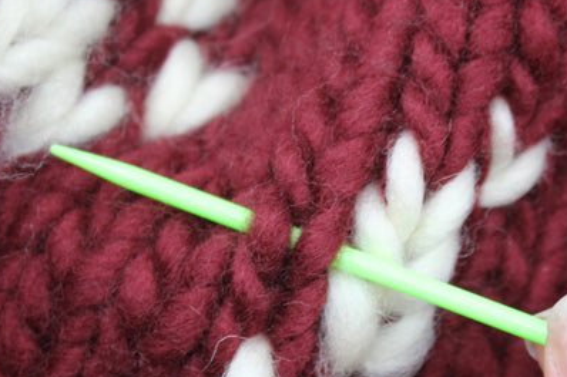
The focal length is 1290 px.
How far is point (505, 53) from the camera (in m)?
0.194
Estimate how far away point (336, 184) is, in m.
0.188
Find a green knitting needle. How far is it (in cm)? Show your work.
Pixel: (341, 259)
Edges: (50, 148), (546, 332)
Apparent size = √((546 − 50)² + (332 − 148)²) = 529 px
Actual size ≈ 7.6 cm
Distance = focal length × actual size / apparent size = 1290 × 7.6 / 529 = 18.5 cm
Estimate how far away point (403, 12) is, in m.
0.196
